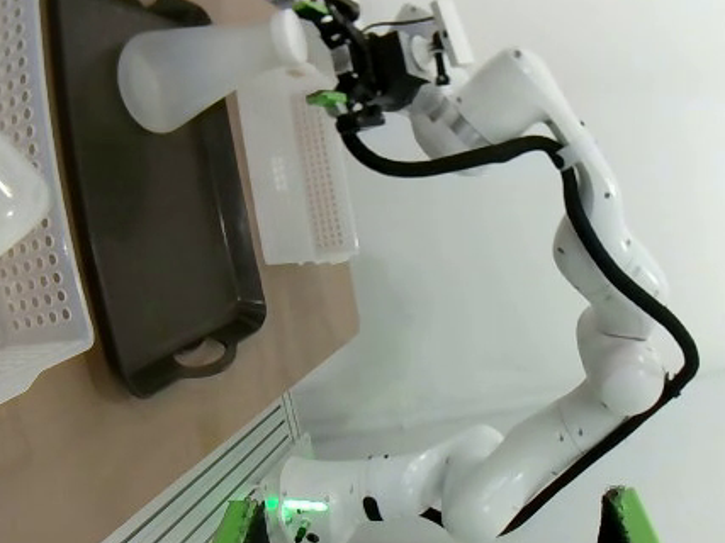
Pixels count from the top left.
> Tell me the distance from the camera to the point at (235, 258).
0.72 meters or so.
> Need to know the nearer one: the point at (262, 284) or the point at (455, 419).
The point at (262, 284).
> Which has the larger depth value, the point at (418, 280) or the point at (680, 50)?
The point at (418, 280).
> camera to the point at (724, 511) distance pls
The point at (724, 511) sits about 1.57 meters away.
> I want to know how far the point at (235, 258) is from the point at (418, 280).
Straight line: 1.14 meters.
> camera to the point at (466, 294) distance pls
Roughly 1.77 meters from the viewpoint.
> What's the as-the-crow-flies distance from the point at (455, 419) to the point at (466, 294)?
It's about 0.39 meters.
